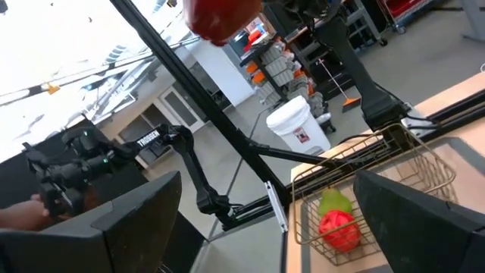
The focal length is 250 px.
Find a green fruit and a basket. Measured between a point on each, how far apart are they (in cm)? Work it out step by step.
Green fruit: pixel (334, 202), depth: about 55.2 cm
Basket: pixel (408, 163), depth: about 58.7 cm
Offset in the image plane: about 21.0 cm
Depth offset = 58.7 - 55.2 = 3.5 cm
Distance = sqrt(offset in the image plane^2 + depth offset^2) = sqrt(21.0^2 + 3.5^2) = 21.3 cm
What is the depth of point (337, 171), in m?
0.705
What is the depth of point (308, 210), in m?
0.692
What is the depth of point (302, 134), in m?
2.381
